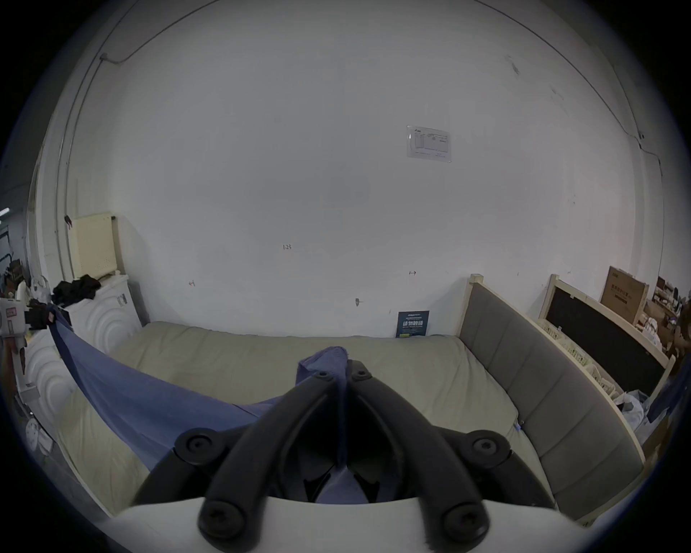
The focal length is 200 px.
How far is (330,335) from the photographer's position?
1096 mm

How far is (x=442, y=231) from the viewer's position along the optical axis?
3.011ft

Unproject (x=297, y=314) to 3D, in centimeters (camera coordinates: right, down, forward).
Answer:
(-25.7, 20.3, 106.0)

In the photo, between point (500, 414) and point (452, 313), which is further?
point (452, 313)

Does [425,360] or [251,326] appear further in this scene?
[251,326]

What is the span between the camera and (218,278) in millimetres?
999

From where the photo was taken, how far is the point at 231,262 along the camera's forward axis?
971mm

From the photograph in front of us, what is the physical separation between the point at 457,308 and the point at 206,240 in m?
1.439

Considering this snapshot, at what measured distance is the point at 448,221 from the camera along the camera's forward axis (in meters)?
0.902

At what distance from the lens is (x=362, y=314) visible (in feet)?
3.474

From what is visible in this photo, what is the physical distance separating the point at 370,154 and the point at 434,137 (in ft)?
1.100

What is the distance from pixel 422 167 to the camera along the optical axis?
0.829 m

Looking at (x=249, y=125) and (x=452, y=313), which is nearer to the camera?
(x=249, y=125)

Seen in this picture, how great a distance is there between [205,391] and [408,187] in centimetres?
124.5

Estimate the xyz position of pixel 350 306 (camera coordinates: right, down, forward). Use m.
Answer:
(0.024, 0.152, 1.045)

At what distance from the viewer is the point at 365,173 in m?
0.846

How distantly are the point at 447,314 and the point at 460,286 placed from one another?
0.179 m

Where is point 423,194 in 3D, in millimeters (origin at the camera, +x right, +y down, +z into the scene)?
(364, -384, 870)

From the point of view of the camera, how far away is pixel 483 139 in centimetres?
74.6

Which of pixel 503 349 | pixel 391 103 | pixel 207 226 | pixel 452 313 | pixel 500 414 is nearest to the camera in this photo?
pixel 500 414

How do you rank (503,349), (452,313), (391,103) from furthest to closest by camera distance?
(452,313)
(391,103)
(503,349)

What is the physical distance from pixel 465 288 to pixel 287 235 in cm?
97.3

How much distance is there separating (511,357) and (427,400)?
360 mm
